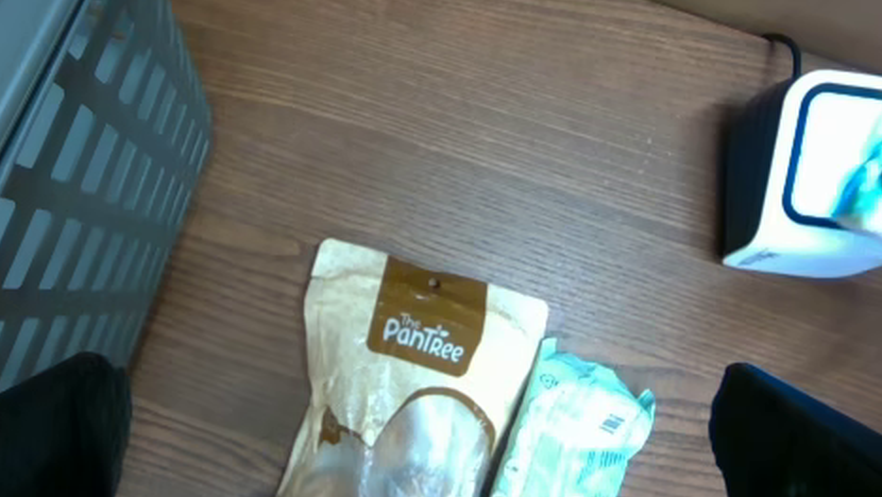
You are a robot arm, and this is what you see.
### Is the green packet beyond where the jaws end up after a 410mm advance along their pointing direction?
No.

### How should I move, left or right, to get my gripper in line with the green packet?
Right.

